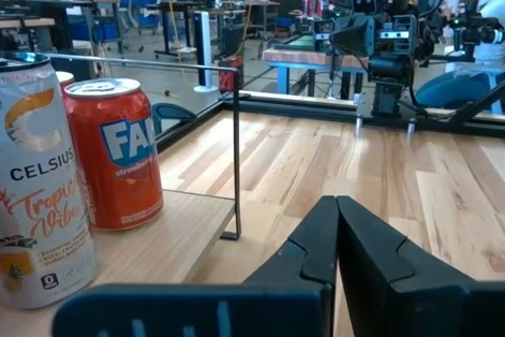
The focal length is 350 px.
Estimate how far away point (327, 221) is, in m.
0.085
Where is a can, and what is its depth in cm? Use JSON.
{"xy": [106, 102], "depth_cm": 26.0}
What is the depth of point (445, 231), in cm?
40.2
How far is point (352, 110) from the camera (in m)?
0.795
